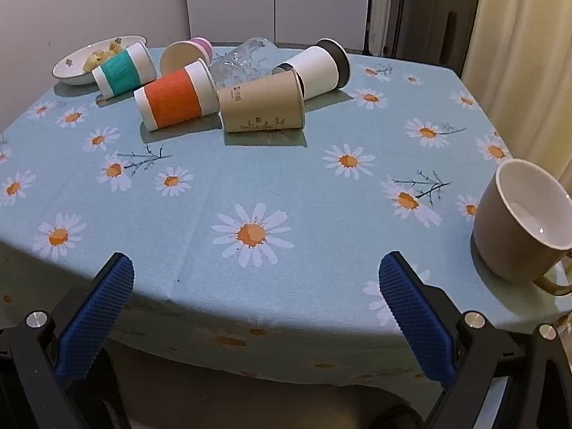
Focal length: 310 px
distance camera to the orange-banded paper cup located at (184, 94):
0.340 m
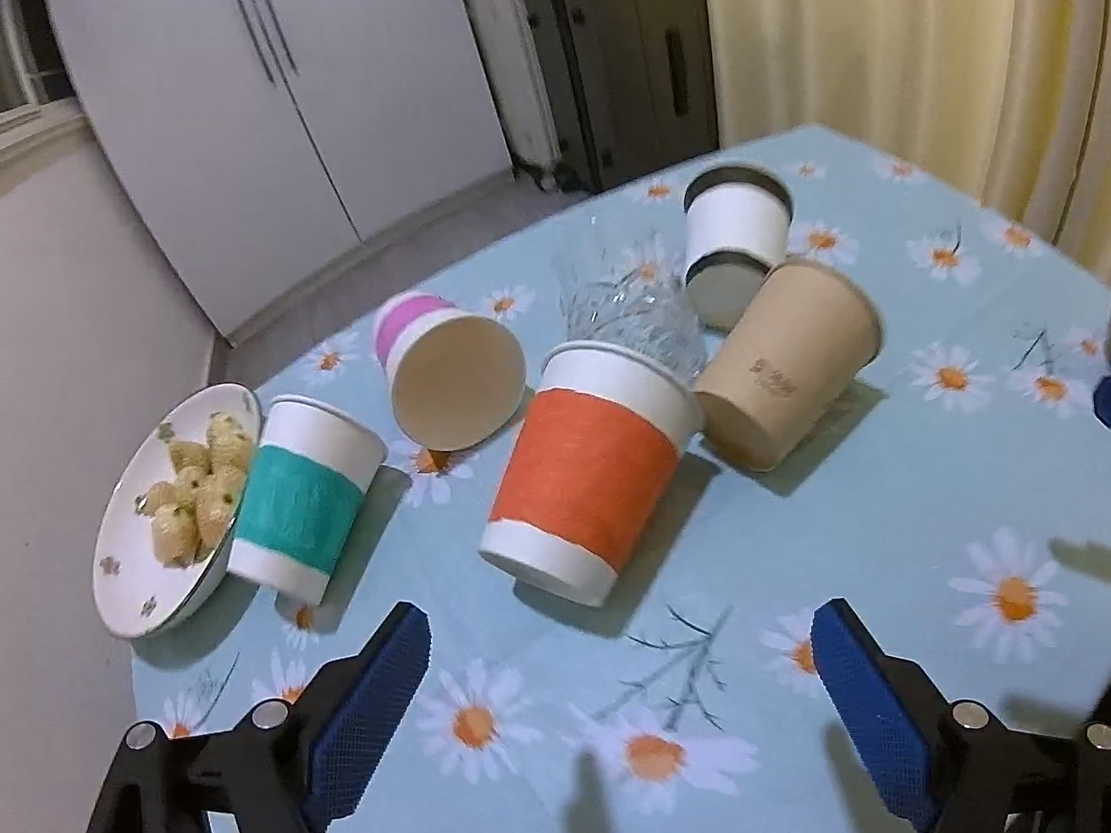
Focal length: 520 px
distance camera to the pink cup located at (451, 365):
0.247 m
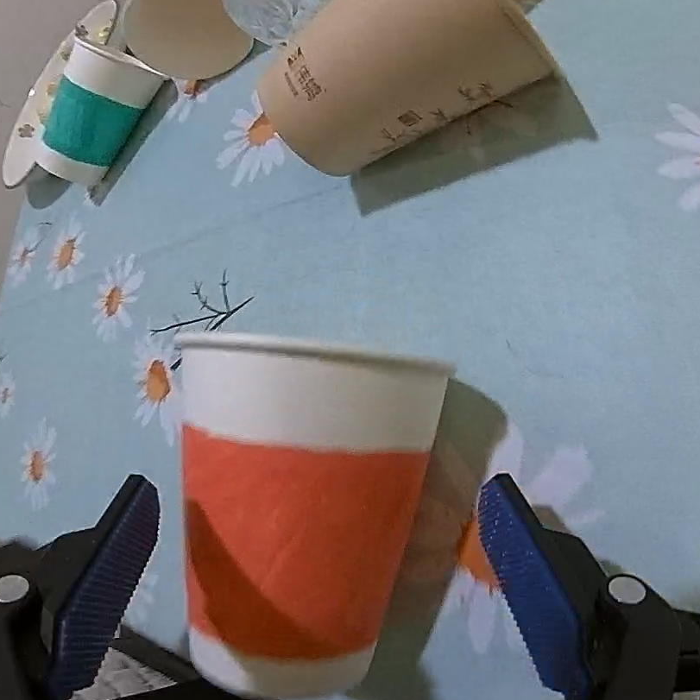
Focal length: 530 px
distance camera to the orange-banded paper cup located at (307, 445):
0.110 m
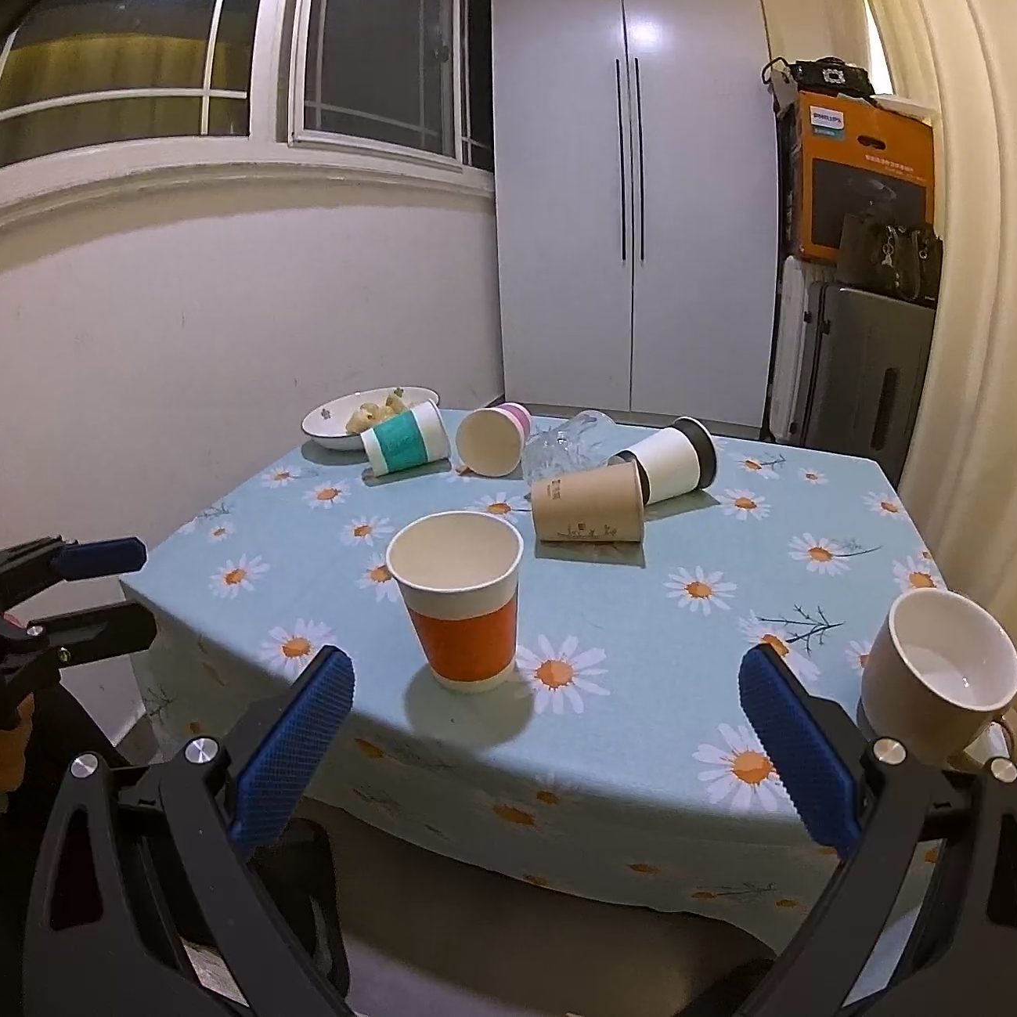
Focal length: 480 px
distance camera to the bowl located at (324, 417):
0.676 m
